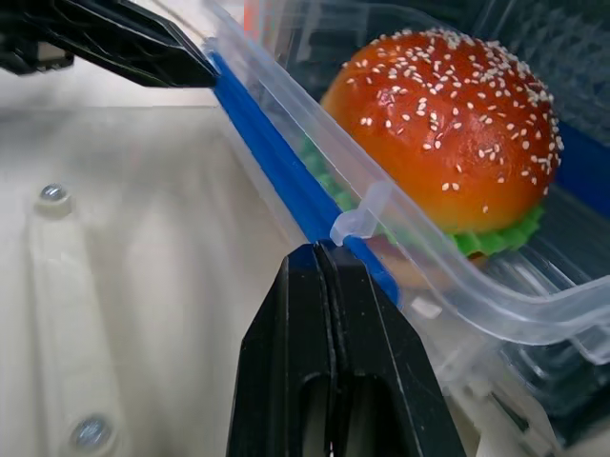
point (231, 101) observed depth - 15.7cm
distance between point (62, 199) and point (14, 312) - 6.4cm
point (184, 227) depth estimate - 20.5cm
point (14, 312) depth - 14.7cm
